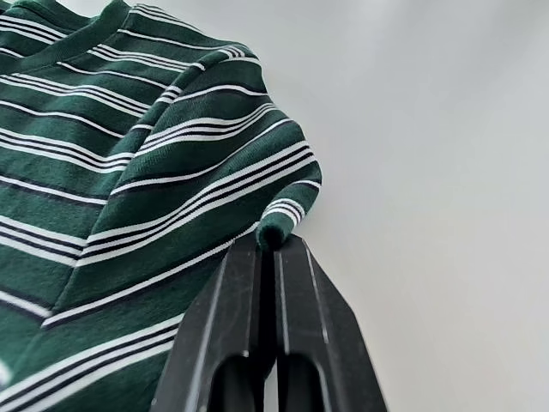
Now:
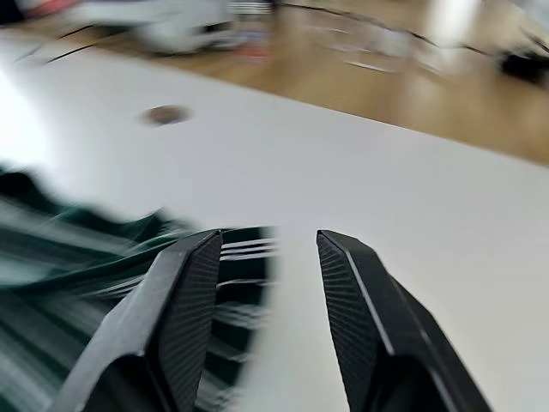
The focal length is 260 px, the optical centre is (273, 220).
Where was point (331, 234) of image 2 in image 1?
on the gripper
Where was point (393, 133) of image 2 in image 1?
out of view
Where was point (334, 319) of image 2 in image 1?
on the gripper
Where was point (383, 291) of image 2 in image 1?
on the gripper
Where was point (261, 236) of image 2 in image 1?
moved
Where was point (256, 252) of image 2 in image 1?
moved
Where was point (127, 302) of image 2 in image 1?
on the gripper
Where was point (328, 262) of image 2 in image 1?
on the gripper
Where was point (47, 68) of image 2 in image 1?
out of view
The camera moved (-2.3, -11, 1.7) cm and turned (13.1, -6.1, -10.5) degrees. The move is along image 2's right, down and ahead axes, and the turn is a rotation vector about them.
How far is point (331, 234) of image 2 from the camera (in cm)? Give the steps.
In image 1: it moves with the camera, so can't triangulate
Depth by eye ≈ 9.4 cm
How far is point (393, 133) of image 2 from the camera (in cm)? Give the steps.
In image 1: out of view, so can't triangulate
Depth by eye ≈ 31.7 cm
